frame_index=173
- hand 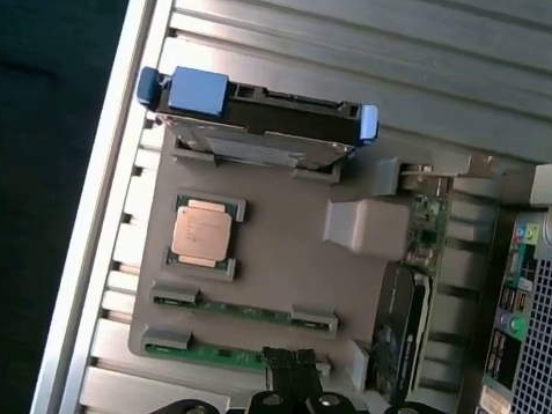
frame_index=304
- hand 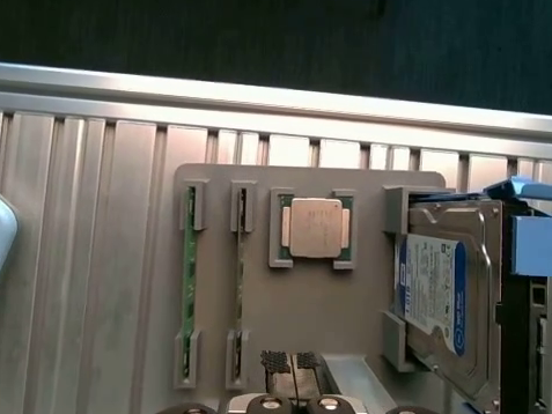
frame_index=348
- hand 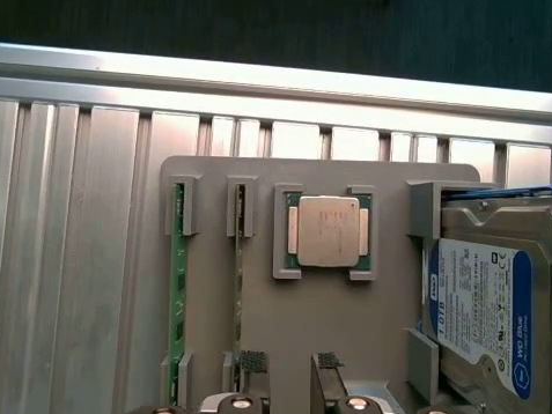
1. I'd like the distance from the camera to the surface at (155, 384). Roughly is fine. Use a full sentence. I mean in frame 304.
From where the picture was taken, the surface at (155, 384) is about 35 centimeters away.
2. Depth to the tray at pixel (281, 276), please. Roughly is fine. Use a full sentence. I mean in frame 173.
The tray at pixel (281, 276) lies at roughly 37 centimeters from the camera.
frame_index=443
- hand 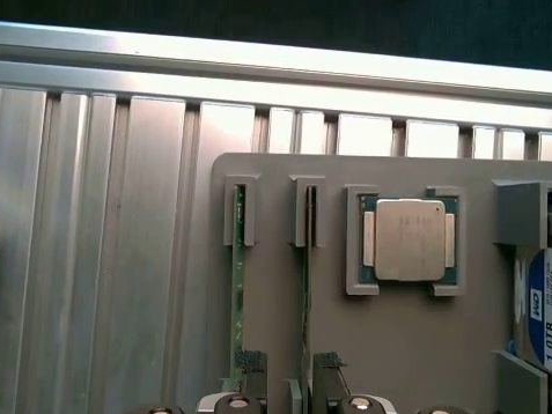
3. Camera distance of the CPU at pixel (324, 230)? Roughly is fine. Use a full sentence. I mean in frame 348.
Looking through the camera, the CPU at pixel (324, 230) is about 28 centimeters away.
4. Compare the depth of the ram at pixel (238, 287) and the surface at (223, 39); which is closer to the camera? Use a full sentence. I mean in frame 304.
Between the ram at pixel (238, 287) and the surface at (223, 39), the one more in the foreground is the ram at pixel (238, 287).
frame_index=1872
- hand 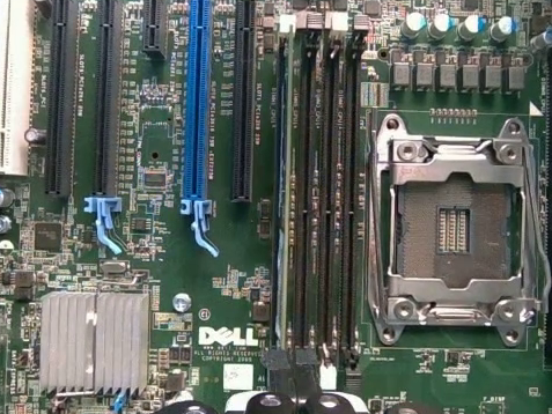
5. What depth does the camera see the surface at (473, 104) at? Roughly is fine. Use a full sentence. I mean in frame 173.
As far as I can tell, the surface at (473, 104) is 39 centimeters from the camera.
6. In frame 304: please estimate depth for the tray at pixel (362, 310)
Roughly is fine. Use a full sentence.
The tray at pixel (362, 310) has a depth from the camera of 35 centimeters.
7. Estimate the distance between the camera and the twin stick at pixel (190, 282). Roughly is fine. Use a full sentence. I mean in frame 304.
As far as I can tell, the twin stick at pixel (190, 282) is 33 centimeters from the camera.
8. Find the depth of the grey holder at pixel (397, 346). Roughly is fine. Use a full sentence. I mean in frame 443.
From the lens, the grey holder at pixel (397, 346) is about 26 centimeters away.
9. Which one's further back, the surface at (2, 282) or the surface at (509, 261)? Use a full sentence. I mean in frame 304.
Out of the surface at (2, 282) and the surface at (509, 261), the one further from the camera is the surface at (2, 282).
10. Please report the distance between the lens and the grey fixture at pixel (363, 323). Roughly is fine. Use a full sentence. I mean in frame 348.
The distance from the camera to the grey fixture at pixel (363, 323) comes out to 30 centimeters.
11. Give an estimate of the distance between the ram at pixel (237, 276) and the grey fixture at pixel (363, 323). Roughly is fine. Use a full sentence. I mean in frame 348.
Measured in 3D, the distance from the ram at pixel (237, 276) to the grey fixture at pixel (363, 323) is 9 centimeters.
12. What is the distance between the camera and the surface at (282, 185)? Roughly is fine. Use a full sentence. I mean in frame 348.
Looking through the camera, the surface at (282, 185) is about 28 centimeters away.
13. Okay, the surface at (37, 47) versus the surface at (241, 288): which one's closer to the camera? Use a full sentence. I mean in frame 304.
Of the surface at (37, 47) and the surface at (241, 288), the one in front from the camera's view is the surface at (241, 288).
